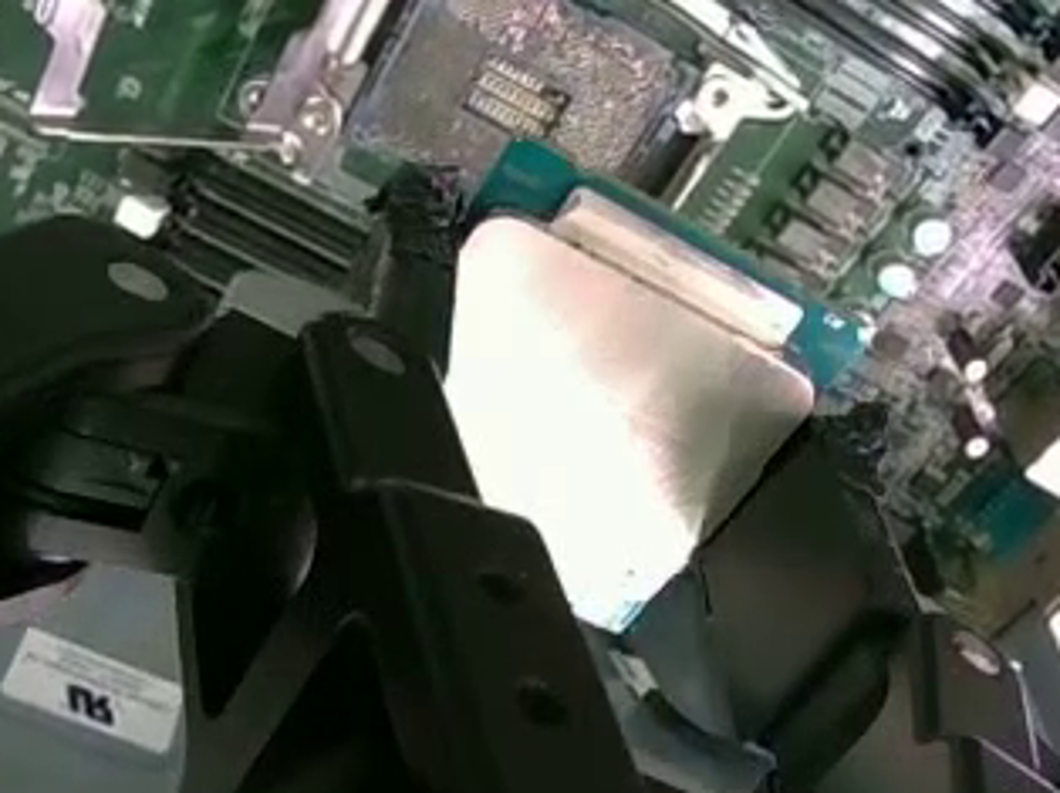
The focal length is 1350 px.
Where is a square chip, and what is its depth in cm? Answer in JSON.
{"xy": [501, 59], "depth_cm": 27.4}
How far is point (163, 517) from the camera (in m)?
0.10
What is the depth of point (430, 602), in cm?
8.0
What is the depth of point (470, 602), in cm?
8.2
